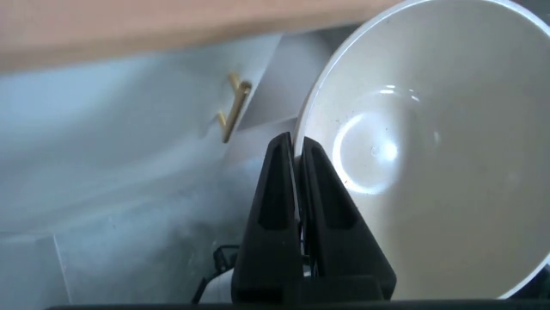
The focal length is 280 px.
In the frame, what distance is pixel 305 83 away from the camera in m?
0.602

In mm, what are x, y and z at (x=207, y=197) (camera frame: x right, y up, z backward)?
(-204, -122, -858)

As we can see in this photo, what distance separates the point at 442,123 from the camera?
0.552 ft

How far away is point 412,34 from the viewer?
0.434ft

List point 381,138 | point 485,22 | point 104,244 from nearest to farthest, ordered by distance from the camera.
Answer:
point 485,22 → point 381,138 → point 104,244

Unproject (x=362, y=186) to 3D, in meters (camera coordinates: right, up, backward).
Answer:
(0.055, -0.018, -0.173)

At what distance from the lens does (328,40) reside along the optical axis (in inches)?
25.73

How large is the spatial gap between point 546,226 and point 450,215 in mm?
42

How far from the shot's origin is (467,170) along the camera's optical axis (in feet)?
0.544

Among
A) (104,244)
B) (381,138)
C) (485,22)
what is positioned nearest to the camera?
(485,22)

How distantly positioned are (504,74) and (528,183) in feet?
0.198

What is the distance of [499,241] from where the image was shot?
150 mm

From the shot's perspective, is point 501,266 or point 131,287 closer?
point 501,266

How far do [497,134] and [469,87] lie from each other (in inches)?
1.25

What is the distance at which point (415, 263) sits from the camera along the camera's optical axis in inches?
6.23

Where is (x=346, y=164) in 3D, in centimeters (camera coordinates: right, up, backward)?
(4.4, -0.4, -16.9)

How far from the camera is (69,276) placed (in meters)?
0.707

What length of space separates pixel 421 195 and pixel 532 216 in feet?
0.173

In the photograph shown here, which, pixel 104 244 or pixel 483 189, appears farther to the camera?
pixel 104 244

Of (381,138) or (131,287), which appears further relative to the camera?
(131,287)

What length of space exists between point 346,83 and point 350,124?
0.094 feet

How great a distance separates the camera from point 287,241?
7.4 cm

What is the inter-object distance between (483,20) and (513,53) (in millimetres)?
25
